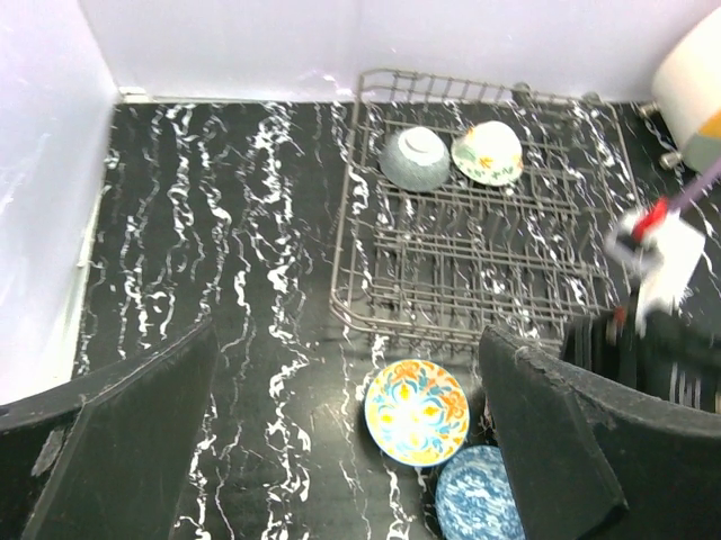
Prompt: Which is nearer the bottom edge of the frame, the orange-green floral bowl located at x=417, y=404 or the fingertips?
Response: The orange-green floral bowl located at x=417, y=404.

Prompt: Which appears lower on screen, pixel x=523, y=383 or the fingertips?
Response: Pixel x=523, y=383.

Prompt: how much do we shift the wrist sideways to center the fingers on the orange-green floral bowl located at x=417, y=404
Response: Right by 8.2 centimeters.

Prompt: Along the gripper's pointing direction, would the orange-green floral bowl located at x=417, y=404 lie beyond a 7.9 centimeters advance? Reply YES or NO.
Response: YES.

